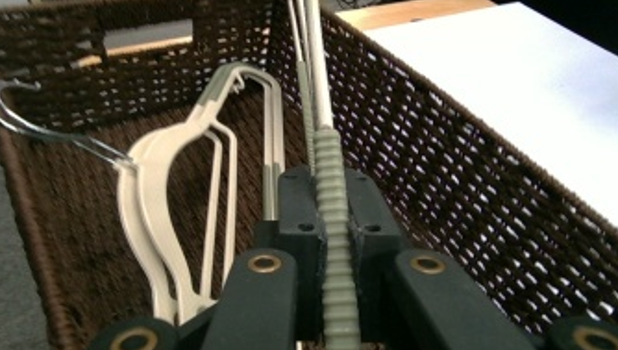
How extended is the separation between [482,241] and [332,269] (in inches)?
9.69

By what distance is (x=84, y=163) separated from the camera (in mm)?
327

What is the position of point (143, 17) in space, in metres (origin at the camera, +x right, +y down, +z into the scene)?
(-0.137, -0.130, 0.324)

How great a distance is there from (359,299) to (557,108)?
58.5cm

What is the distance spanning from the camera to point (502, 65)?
2.020 ft

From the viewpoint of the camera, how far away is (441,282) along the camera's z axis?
0.07m

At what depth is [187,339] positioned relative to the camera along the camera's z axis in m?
0.07

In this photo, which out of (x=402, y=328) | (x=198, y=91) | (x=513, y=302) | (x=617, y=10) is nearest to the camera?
(x=402, y=328)

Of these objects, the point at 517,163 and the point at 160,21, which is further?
the point at 160,21

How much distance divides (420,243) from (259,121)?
0.19 m

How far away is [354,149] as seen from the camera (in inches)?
14.95

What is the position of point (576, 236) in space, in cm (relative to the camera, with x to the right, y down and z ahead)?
(15.4, 3.5, 24.2)

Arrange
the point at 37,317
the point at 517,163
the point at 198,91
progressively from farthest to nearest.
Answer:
the point at 37,317 → the point at 198,91 → the point at 517,163

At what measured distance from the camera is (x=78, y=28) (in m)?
0.30

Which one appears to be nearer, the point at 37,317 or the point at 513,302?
the point at 513,302

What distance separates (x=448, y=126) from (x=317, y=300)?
235 mm

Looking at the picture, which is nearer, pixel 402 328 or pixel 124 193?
pixel 402 328

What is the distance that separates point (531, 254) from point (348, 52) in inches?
8.10

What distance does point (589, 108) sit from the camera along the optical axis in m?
0.57

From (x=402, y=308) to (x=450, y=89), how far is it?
0.52 metres

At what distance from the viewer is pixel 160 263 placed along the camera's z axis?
22.2 cm

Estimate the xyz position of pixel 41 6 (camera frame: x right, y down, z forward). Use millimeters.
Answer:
(-190, -120, 272)

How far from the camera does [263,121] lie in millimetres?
410
